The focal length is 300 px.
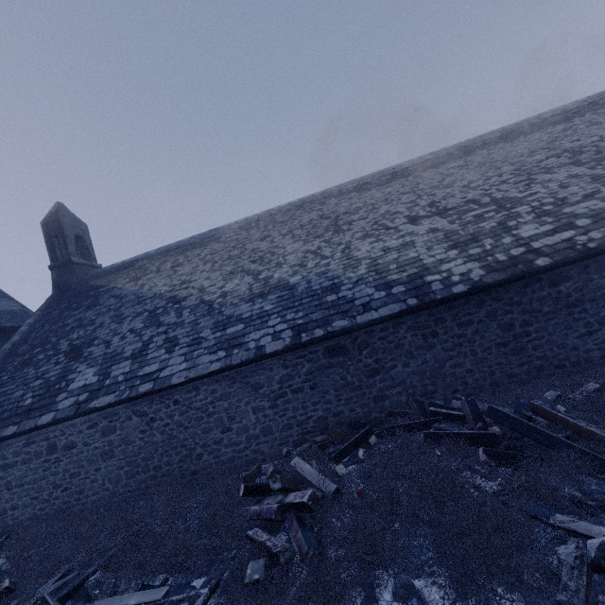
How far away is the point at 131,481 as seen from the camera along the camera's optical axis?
26.8 ft

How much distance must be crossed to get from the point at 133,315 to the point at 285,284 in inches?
233

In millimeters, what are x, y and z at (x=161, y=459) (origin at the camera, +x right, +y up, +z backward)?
(-3789, -4219, -8109)

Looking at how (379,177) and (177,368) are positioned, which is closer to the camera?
(177,368)

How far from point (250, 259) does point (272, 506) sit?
27.7 ft

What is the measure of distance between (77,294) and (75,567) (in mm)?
11508

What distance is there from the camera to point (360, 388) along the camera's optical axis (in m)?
7.67

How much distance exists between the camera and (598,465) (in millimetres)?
4141

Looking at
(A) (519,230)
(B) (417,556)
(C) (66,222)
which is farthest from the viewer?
(C) (66,222)

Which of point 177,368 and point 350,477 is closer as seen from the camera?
point 350,477

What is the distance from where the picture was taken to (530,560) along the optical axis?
311 cm

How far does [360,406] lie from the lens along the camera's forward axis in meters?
7.65

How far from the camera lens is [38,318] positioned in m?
13.1

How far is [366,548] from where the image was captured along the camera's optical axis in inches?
157

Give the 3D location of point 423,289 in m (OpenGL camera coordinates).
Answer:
(3.10, 0.33, -7.77)

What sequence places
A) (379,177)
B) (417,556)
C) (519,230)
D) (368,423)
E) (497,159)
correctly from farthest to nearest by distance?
(379,177) > (497,159) > (519,230) > (368,423) > (417,556)

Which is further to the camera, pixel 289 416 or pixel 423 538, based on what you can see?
pixel 289 416

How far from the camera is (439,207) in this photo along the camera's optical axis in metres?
10.5

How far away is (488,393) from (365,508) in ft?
14.3

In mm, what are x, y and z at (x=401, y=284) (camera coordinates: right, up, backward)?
(2666, 497, -8164)

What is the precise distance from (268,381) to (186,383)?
7.14 ft

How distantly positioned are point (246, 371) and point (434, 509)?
5.17 m

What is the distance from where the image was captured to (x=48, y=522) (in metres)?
7.94
